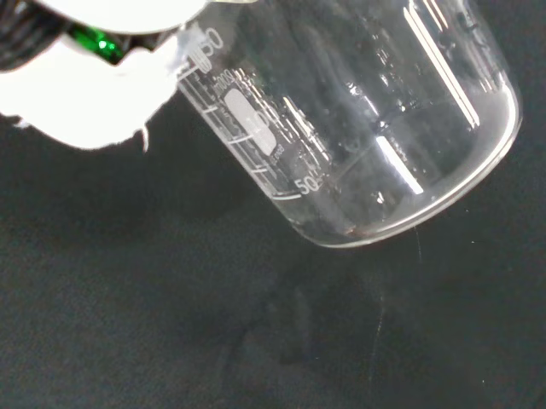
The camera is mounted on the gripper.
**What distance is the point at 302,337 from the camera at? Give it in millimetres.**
313 millimetres

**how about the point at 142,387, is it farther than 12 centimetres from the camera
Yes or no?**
yes

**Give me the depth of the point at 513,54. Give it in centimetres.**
35 centimetres

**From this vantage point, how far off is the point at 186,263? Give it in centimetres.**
28 centimetres

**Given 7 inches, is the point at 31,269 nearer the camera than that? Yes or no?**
no

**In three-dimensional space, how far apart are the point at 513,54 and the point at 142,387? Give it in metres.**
0.31 metres

